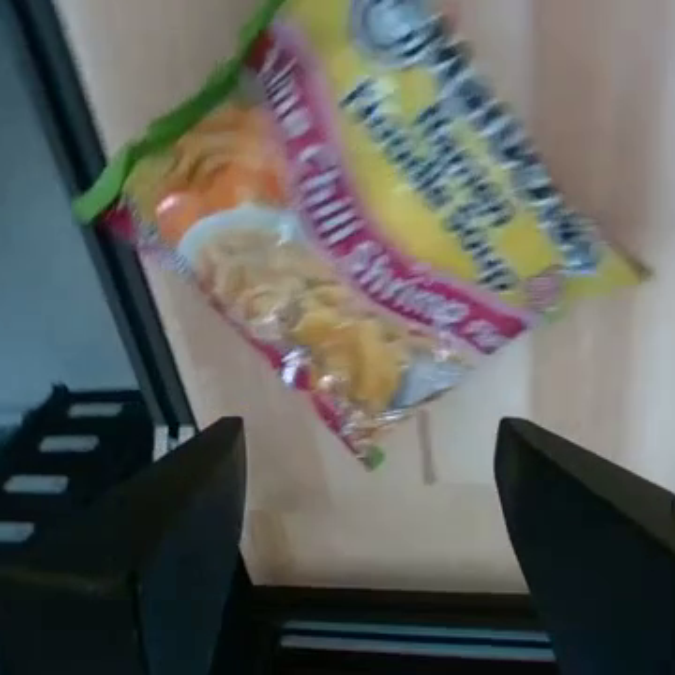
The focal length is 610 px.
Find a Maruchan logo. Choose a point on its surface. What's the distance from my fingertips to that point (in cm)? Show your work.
Where the fingertips would meet: pixel (377, 446), depth ~ 10.9 cm
Maruchan logo: pixel (389, 36), depth ~ 14.4 cm
Ahead = object depth - fingertip depth = 14.4 - 10.9 = 3.5 cm
Right of the fingertips ~ 0.6 cm
Down from the fingertips ~ -9.2 cm
Straight-line distance = sqrt(ahead**2 + right**2 + down**2) = sqrt(3.5**2 + 0.6**2 + (-9.2)**2) = 9.9 cm
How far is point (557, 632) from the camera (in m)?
0.084
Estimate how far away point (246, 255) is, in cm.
16.9
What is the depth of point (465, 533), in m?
0.282
